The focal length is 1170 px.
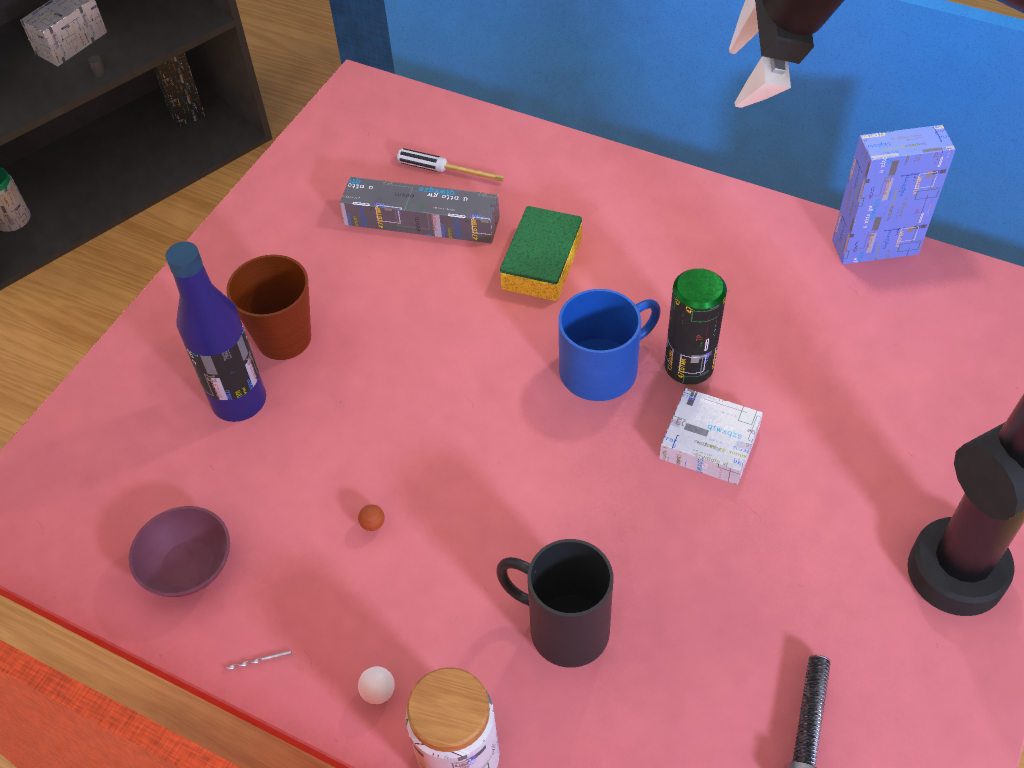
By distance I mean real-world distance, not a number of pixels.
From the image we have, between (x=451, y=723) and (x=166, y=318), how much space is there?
640 mm

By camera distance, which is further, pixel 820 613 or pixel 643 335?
pixel 643 335

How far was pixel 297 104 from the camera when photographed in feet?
8.765

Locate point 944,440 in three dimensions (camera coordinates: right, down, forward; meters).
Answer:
(0.443, 0.058, 1.200)

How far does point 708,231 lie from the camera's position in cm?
138.4

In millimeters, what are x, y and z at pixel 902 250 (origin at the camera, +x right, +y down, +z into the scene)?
(446, -153, 1340)

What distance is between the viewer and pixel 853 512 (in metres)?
1.155

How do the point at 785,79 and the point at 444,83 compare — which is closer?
the point at 785,79

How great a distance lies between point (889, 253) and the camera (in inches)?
52.78

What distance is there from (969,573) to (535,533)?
1.318 feet

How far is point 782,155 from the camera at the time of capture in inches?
60.46

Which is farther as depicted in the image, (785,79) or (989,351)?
(989,351)

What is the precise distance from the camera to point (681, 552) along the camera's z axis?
113.6cm

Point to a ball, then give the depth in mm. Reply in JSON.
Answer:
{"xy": [376, 685], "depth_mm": 1035}

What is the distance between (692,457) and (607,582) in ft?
0.652

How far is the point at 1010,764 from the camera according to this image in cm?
100.5

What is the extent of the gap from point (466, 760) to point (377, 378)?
47.0cm

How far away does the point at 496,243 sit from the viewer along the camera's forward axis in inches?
54.55
